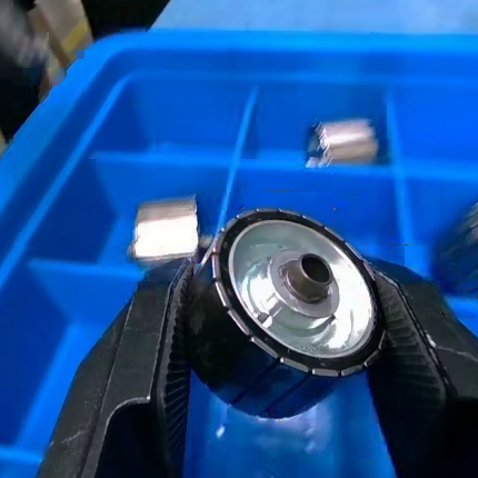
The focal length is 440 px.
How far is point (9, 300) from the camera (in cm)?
11.8
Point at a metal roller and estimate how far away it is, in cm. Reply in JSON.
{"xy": [285, 321], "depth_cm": 7.4}
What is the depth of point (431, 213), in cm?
14.7
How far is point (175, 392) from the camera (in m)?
0.067
